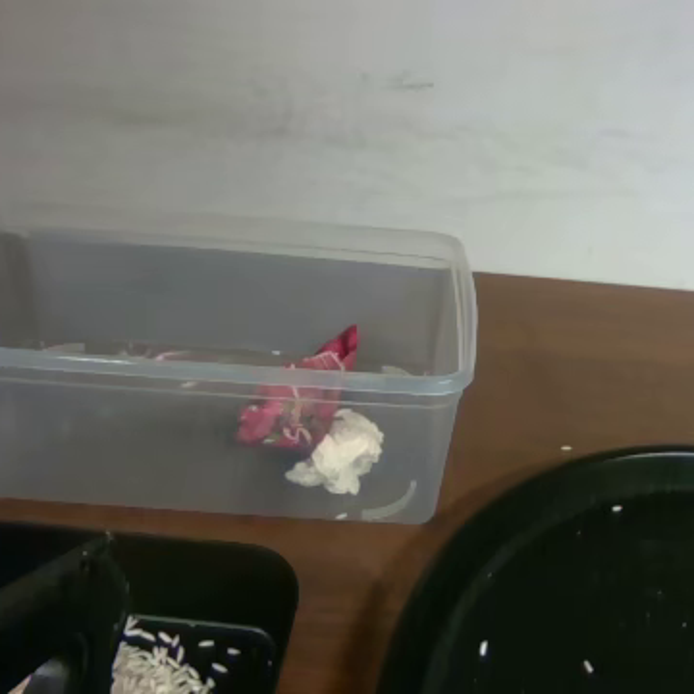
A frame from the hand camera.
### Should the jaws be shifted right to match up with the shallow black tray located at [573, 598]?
Yep

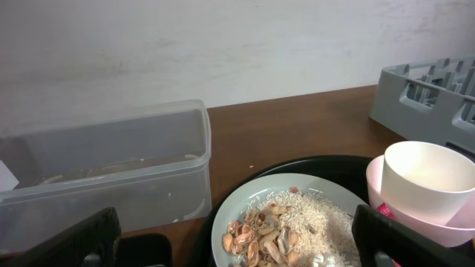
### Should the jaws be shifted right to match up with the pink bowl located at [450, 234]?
Yep

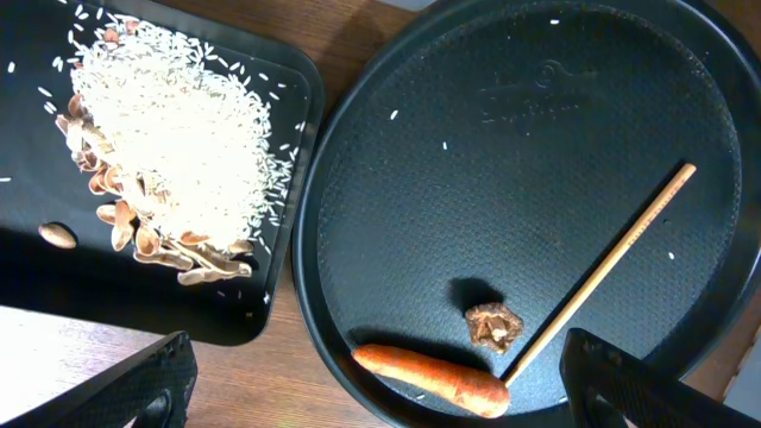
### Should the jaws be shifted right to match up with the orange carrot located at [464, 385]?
Yep

